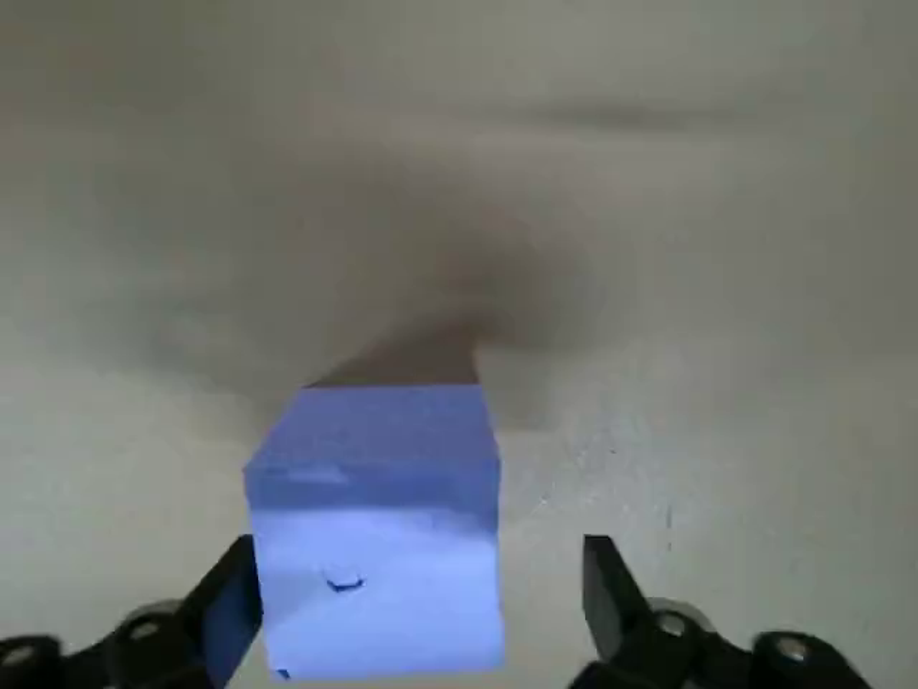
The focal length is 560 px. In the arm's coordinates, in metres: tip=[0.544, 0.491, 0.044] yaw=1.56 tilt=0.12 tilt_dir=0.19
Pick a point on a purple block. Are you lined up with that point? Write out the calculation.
Purple block: at (380, 531)
Going straight down, the gripper lands at: (430, 541)
Offset right in the image ≈ -0.010 m
Offset up in the image ≈ 0.020 m
Image right, in the arm's axes = (cos(yaw), sin(yaw)) = (cos(1.56), sin(1.56)) = (0.011, 1.000)
Image up, in the arm's axes = (-sin(yaw), cos(yaw)) = (-1.000, 0.011)
Move = offset right * image right + offset up * image up = -0.010 * (0.011, 1.000) + 0.020 * (-1.000, 0.011) = (-0.020, -0.010) m
Target = tip + move = (0.544, 0.491) + (-0.020, -0.010) = (0.524, 0.481) m
Distance to move = sqrt((-0.020)^2 + (-0.010)^2) = 0.022 m
Lined up (within 0.02 m)? 0.022 >= 0.02, so no
